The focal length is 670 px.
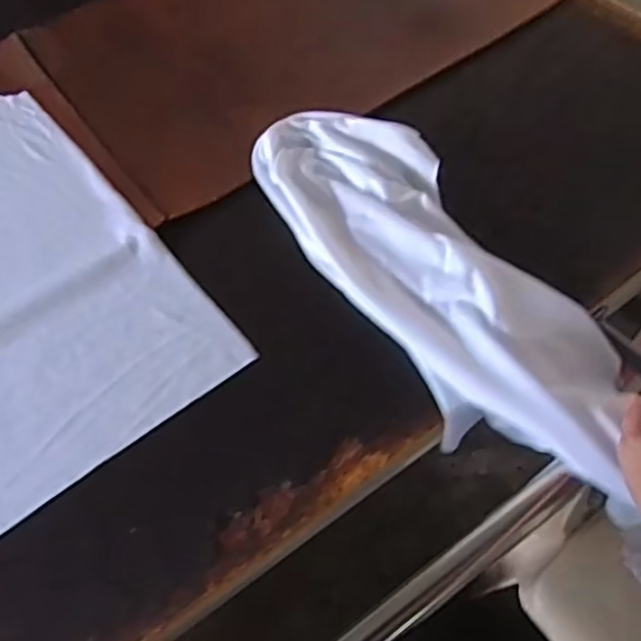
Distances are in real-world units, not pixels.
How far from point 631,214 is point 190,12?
620 mm

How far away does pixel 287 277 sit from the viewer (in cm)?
63.8

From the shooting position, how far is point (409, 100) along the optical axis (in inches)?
30.82

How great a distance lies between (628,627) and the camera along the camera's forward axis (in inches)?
33.67

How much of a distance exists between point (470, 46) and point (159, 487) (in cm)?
63.8

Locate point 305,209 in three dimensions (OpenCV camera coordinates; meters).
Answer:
(-0.015, -0.112, 0.675)

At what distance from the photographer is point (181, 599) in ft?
1.595

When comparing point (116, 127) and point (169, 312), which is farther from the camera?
point (116, 127)

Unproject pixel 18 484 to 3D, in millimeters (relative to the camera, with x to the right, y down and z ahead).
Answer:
(-252, 137, 547)

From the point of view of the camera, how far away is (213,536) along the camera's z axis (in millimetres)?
516

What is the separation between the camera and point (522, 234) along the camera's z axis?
67.6 centimetres

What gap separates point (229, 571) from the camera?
0.503 metres

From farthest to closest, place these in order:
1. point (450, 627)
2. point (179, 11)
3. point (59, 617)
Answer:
1. point (450, 627)
2. point (179, 11)
3. point (59, 617)

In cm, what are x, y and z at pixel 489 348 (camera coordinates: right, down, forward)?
(14.5, 2.4, 57.4)

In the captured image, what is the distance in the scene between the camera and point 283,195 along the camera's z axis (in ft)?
2.257

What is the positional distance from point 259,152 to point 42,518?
42.2cm

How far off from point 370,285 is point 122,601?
34.0cm

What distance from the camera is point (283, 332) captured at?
23.90 inches

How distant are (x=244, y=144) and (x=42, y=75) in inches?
11.66

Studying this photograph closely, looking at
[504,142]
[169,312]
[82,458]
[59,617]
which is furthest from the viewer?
[504,142]

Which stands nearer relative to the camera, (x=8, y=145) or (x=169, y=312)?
(x=169, y=312)

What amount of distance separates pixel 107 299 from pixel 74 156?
207 mm

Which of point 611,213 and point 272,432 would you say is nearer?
point 272,432
